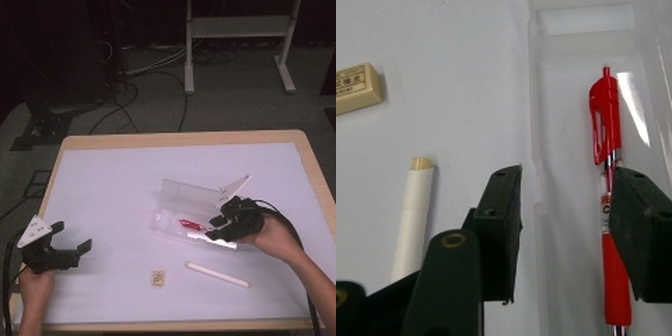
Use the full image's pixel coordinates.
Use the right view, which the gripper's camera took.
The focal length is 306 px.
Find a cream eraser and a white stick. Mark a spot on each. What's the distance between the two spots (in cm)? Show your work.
Cream eraser: pixel (349, 87), depth ≈ 17.7 cm
White stick: pixel (413, 210), depth ≈ 15.2 cm
Difference in the image plane ≈ 8.3 cm
Depth difference = 17.7 - 15.2 = 2.5 cm
Straight-line distance = sqrt(difference in the image plane^2 + depth difference^2) = sqrt(8.3^2 + 2.5^2) = 8.7 cm
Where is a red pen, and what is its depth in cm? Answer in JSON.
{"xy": [606, 114], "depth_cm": 16.2}
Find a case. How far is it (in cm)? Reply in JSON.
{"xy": [661, 105], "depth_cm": 17.2}
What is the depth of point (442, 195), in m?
0.164
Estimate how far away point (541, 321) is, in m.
0.140
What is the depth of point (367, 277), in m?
0.152
